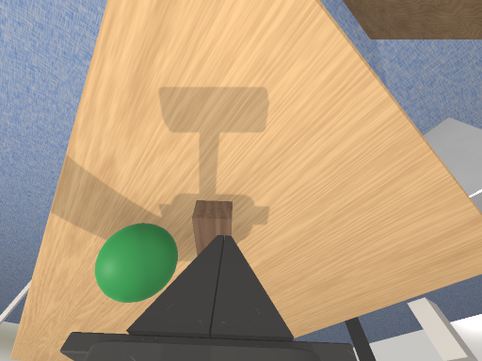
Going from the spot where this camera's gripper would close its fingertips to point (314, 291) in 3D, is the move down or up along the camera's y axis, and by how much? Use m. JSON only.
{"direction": "down", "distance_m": 0.139}

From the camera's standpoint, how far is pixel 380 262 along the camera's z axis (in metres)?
0.255

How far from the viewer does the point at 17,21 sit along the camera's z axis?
79.8 centimetres

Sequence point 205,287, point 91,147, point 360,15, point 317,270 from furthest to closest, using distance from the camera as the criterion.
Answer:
point 360,15, point 317,270, point 91,147, point 205,287

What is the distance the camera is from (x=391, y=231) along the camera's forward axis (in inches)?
8.59

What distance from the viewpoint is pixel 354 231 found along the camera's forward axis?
21.8 cm

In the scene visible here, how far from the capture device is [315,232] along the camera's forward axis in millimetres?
218

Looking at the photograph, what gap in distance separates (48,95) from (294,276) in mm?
1376

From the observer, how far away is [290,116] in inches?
5.50

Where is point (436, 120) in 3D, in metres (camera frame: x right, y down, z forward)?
(1.075, -0.329, 1.056)

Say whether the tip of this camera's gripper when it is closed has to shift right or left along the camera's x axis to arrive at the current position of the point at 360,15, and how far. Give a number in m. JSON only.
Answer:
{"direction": "right", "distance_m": 0.480}

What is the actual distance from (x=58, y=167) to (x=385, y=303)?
1.692 m

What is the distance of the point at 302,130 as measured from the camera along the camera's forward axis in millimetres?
146

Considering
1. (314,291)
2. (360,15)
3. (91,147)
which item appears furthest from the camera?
(360,15)

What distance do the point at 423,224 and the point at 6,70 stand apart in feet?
5.177

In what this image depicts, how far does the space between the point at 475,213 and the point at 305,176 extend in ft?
0.637

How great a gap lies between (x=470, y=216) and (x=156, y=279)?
321mm

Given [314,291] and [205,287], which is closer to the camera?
[205,287]

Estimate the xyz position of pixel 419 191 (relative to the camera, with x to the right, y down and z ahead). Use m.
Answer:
(0.170, 0.010, 0.183)

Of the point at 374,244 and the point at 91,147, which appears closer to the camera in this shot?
the point at 91,147

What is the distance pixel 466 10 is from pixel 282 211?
0.659m

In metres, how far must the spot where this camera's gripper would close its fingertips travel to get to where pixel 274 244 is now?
0.126

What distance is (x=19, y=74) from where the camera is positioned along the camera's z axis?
0.911 metres

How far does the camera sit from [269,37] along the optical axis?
0.112 m

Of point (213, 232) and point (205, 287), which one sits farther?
point (213, 232)

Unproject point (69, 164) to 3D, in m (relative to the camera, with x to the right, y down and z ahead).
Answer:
(-0.146, -0.013, 0.163)

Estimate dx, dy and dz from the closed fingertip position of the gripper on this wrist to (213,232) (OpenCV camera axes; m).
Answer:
(-0.016, 0.011, 0.060)
